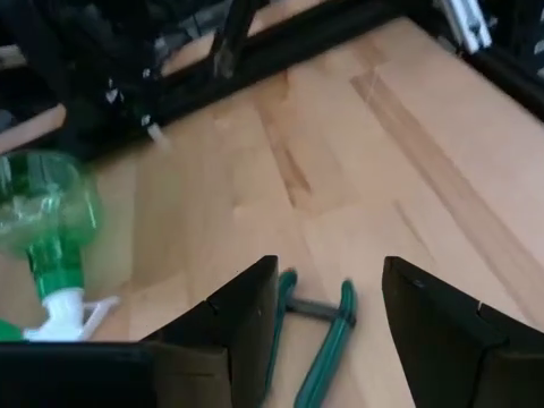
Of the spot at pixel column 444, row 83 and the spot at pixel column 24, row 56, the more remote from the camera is the spot at pixel column 444, row 83.
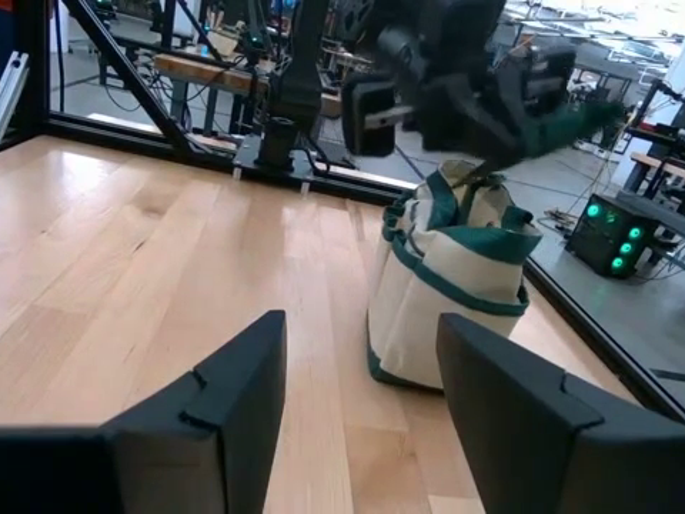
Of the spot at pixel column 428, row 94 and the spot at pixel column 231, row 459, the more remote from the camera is the spot at pixel column 428, row 94.
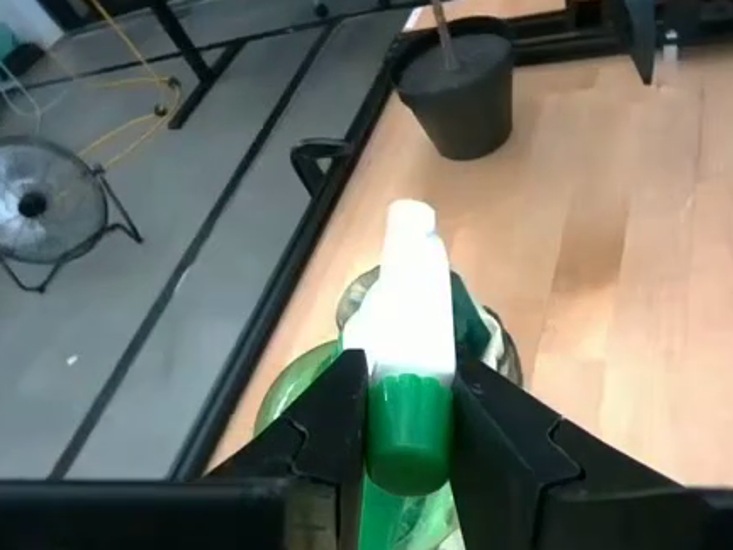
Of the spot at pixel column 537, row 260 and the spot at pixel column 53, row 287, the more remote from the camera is the spot at pixel column 53, row 287.
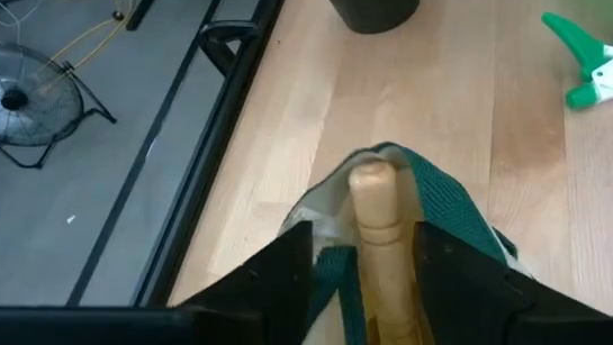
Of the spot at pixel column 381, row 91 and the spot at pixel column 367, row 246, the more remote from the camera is the spot at pixel column 381, row 91.
